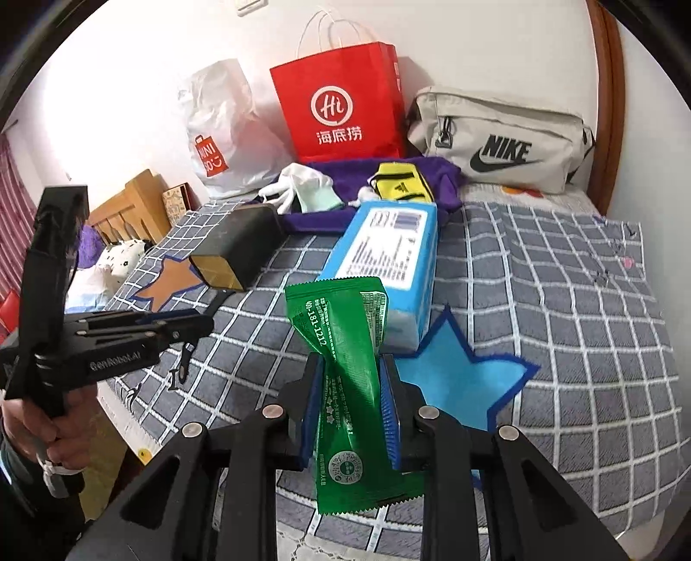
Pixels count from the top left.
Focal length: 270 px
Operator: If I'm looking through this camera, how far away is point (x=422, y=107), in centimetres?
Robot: 38.7 centimetres.
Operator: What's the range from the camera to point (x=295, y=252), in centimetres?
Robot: 35.8 centimetres.
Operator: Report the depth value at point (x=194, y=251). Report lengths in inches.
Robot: 12.0 inches.
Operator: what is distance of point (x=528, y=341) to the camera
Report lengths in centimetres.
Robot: 19.2 centimetres.
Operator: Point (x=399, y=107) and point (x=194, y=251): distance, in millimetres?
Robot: 454 millimetres.
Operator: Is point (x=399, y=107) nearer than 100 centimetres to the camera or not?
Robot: Yes.
